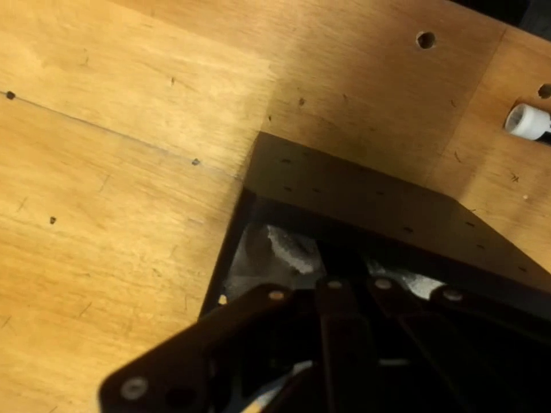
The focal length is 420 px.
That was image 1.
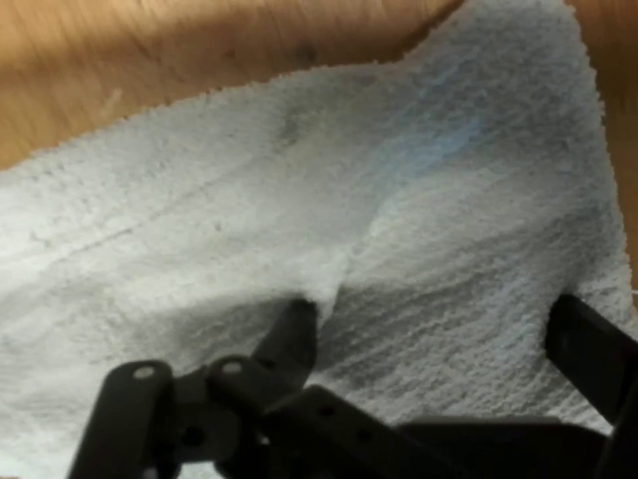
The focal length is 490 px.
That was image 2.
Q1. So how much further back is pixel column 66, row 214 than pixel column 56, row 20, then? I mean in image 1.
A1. Around 3.8 cm.

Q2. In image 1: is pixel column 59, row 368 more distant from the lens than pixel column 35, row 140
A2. Yes.

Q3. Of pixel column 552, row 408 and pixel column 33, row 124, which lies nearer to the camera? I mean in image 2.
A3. Pixel column 33, row 124.

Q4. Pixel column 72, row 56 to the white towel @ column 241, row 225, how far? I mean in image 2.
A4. Around 6.2 cm.

